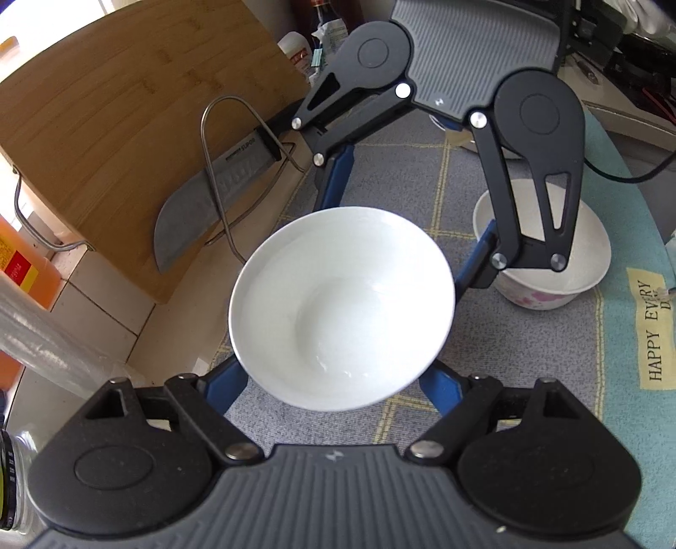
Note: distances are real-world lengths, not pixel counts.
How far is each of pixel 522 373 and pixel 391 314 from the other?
0.379 feet

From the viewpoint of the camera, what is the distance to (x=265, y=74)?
1.061ft

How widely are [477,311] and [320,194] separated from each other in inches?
5.78

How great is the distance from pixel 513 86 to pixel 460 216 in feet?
0.62

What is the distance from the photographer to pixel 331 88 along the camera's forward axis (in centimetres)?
15.4

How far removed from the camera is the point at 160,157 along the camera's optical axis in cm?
22.5

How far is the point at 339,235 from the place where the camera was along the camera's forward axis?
17.2cm

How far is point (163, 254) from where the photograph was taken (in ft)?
0.75

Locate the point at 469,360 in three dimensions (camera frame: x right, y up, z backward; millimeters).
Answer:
(95, -55, -204)

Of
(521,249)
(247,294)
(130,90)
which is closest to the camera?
(521,249)

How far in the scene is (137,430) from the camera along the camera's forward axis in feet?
0.20

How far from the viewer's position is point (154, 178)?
22.1cm

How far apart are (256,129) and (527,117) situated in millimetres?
271

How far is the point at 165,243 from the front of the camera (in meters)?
0.23

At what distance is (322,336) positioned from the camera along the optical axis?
166 millimetres

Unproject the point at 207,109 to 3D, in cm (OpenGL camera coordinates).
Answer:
(-11.0, 15.0, -22.7)

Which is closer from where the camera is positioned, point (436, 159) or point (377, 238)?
point (377, 238)

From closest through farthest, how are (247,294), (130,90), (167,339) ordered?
(247,294)
(130,90)
(167,339)

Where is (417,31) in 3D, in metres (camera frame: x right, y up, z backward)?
(0.039, 0.120, -0.110)

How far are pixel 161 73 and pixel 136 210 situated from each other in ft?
0.46

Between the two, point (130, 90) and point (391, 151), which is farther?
point (391, 151)

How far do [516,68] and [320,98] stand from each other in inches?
4.23

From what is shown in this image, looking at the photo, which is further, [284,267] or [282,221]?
[282,221]
